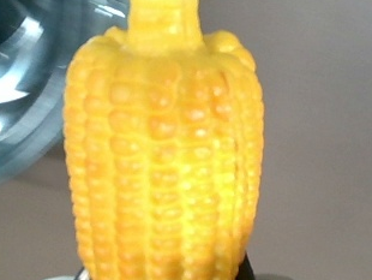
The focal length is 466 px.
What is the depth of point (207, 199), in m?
0.111
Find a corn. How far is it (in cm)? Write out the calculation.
Pixel: (164, 188)
Edges: (65, 137), (263, 137)
Apparent size = 263 - 65 = 198 px
Real size ≈ 4.9 cm
Depth = focal length · real size / apparent size = 466 · 4.9 / 198 = 11.5 cm
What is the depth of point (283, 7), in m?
0.363
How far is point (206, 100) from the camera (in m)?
0.107
